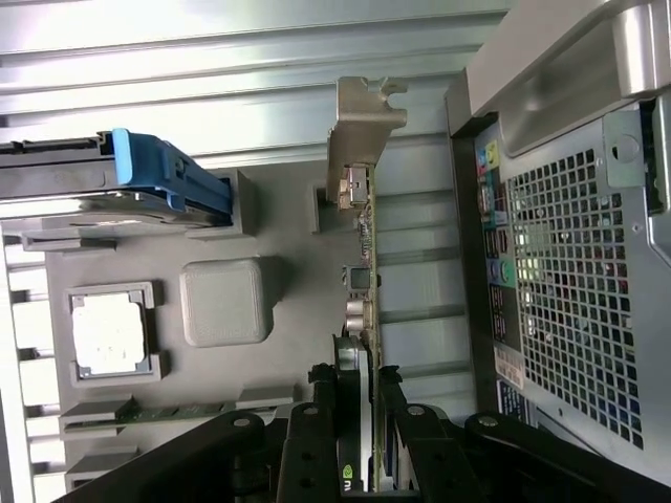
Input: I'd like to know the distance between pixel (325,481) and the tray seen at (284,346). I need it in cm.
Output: 20.9 centimeters
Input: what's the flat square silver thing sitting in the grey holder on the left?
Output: it looks like a computer processor chip.
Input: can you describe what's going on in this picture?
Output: a black gripper is holding a circuit card with a metal bracket above a ridged metal surface. on the left there's a grey holder with computer parts slotted into it, and on the right is a metal computer case with a perforated panel.
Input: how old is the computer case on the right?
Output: can't tell from the photo
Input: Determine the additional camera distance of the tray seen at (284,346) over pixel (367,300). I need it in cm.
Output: 12.4 centimeters
